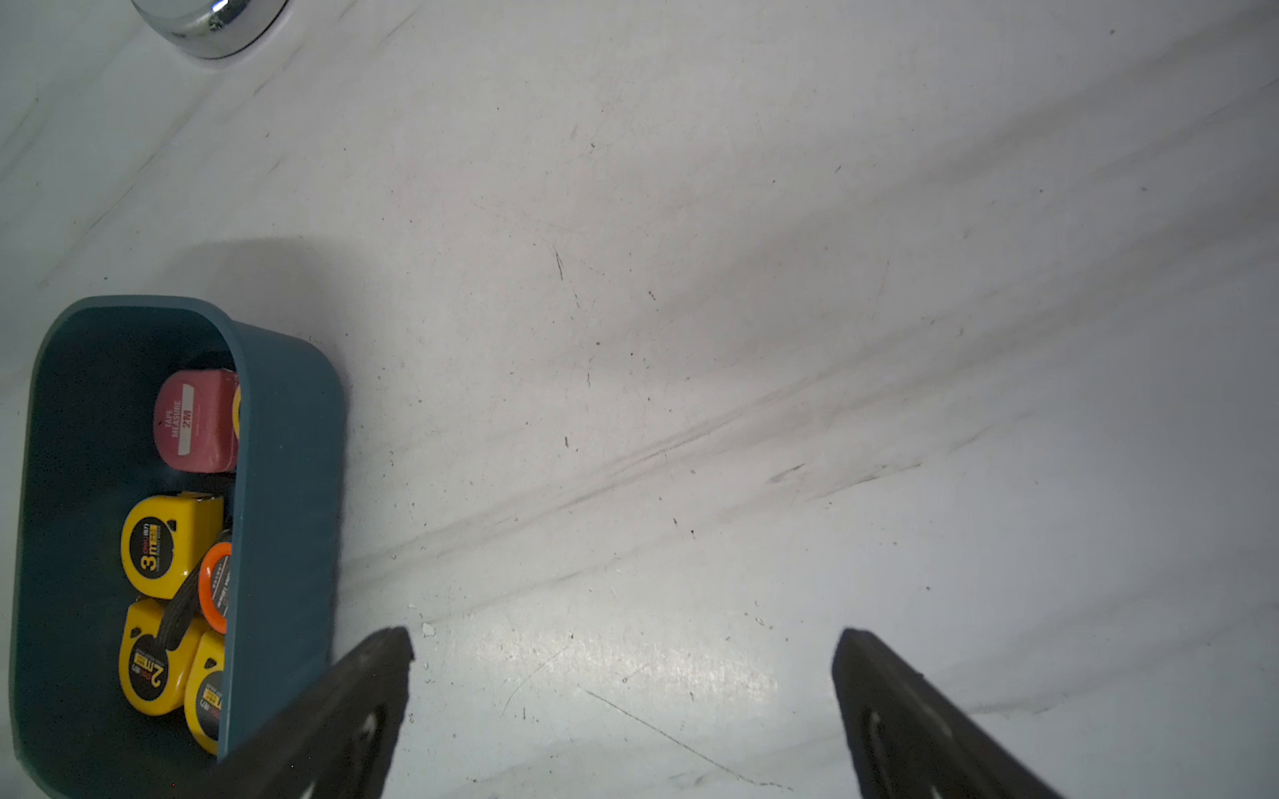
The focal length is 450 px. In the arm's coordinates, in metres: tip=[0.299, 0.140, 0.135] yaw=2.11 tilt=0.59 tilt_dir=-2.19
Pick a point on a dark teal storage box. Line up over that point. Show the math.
Dark teal storage box: at (90, 747)
Where the gripper would land: (689, 535)
Gap right in the picture: about -0.346 m
Gap up in the picture: about -0.130 m
Picture right, in the arm's axes = (cos(yaw), sin(yaw)) = (cos(2.11), sin(2.11)) = (-0.513, 0.858)
Picture up, in the arm's axes = (-sin(yaw), cos(yaw)) = (-0.858, -0.513)
Move = gap right * picture right + gap up * picture up = -0.346 * (-0.513, 0.858) + (-0.130) * (-0.858, -0.513) = (0.289, -0.230) m
Goal = tip + move = (0.299, 0.140) + (0.289, -0.230) = (0.588, -0.090) m
Distance to move = sqrt(0.289^2 + (-0.230)^2) = 0.369 m
Lined up already (within 0.02 m)? 0.369 >= 0.02, so no
